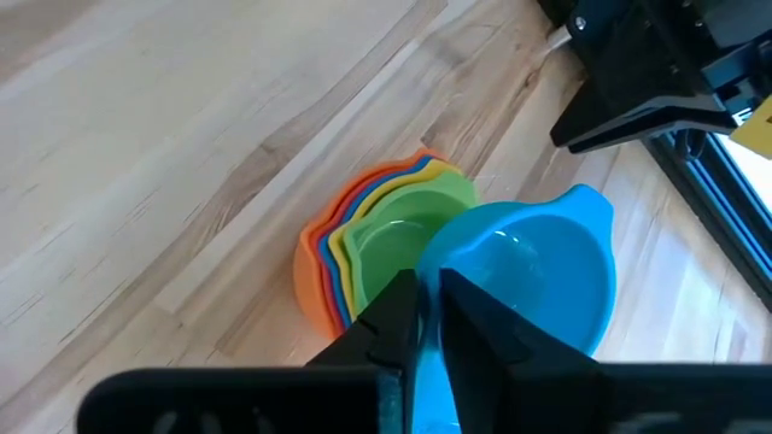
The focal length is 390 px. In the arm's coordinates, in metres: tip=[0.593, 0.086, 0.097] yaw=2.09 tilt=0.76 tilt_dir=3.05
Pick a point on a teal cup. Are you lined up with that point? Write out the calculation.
Teal cup: pixel (531, 277)
Spot straight below the gripper: (321, 296)
Error right in the image ≈ 0.039 m
Error up in the image ≈ 0.004 m
Image right, in the arm's axes = (cos(yaw), sin(yaw)) = (cos(2.09), sin(2.09)) = (-0.496, 0.868)
Image up, in the arm's axes = (-sin(yaw), cos(yaw)) = (-0.868, -0.496)
Move = error right × image right + error up × image up = 0.039 × (-0.496, 0.868) + 0.004 × (-0.868, -0.496) = (-0.023, 0.032) m
Target = tip + move = (0.593, 0.086) + (-0.023, 0.032) = (0.570, 0.118) m
Length of the move = √((-0.023)² + 0.032²) = 0.039 m
Lined up (within 0.02 m)? 0.039 ≥ 0.02, so no
